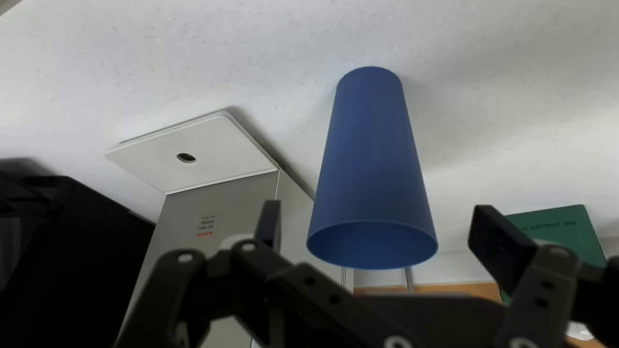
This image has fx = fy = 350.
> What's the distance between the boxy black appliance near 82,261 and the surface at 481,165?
~21.3in
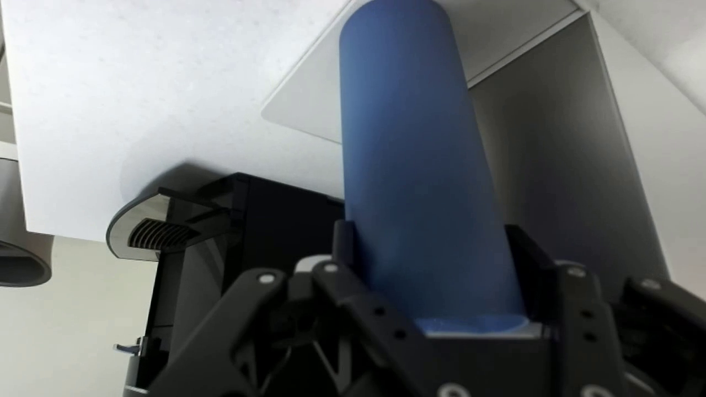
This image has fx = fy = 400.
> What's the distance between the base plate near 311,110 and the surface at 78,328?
~36.3in
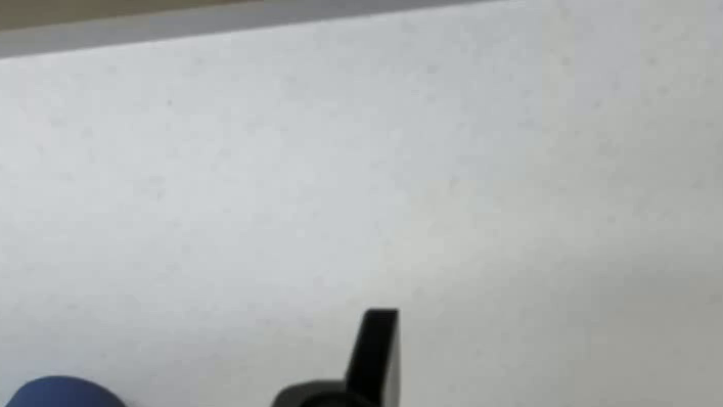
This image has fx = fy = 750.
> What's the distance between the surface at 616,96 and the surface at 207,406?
~10.3in
